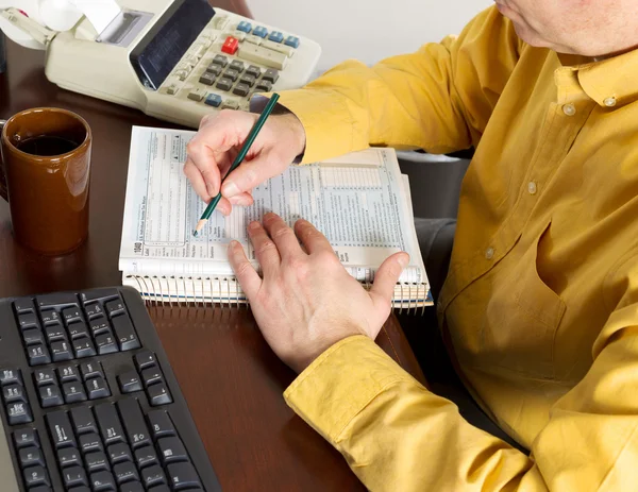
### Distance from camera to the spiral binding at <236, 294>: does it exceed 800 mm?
Yes.

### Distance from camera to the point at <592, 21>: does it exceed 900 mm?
Yes.

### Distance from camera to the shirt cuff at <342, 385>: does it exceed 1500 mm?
No.

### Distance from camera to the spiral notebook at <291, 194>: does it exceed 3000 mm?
No.

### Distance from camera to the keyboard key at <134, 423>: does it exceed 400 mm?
Yes.

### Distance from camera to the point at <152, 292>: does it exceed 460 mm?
Yes.

